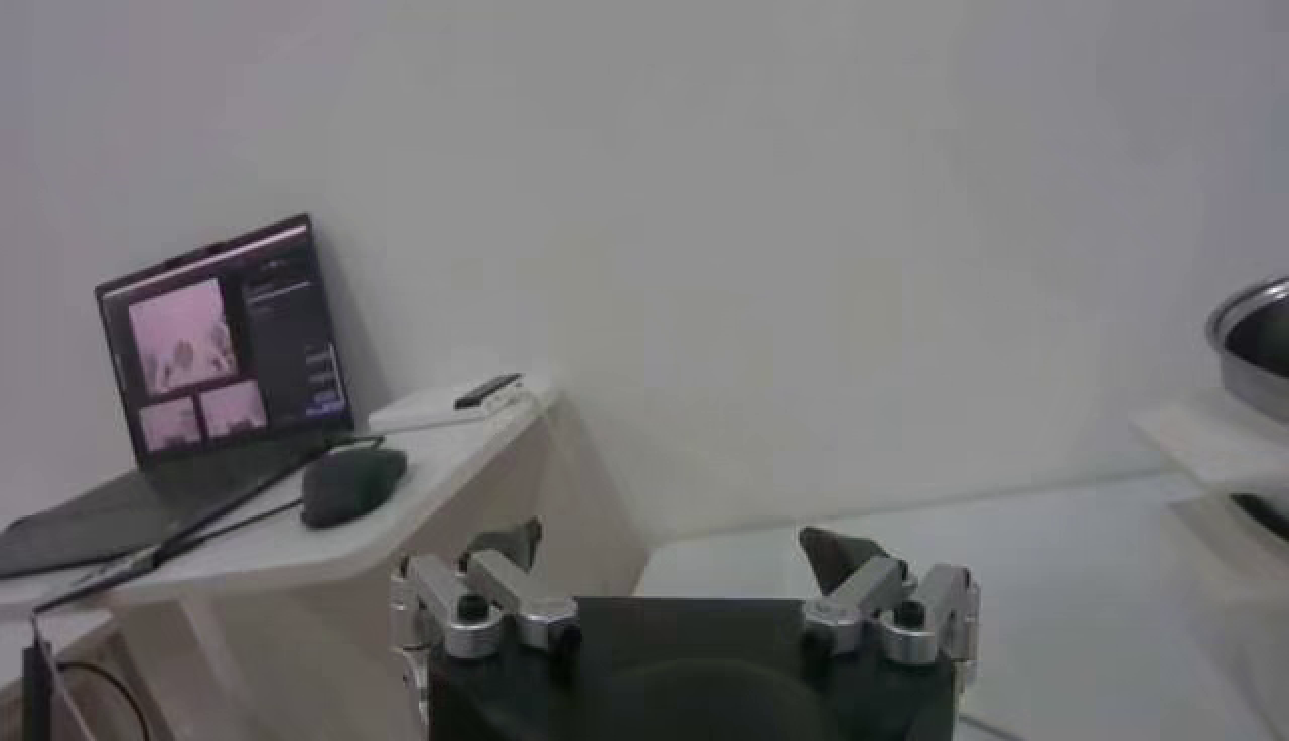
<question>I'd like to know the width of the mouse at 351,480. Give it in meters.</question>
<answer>It measures about 0.063 meters.</answer>
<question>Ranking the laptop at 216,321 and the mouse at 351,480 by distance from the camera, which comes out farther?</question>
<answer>The laptop is deeper.</answer>
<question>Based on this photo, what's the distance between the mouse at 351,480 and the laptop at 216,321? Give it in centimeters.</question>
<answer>About 45.3 centimeters.</answer>
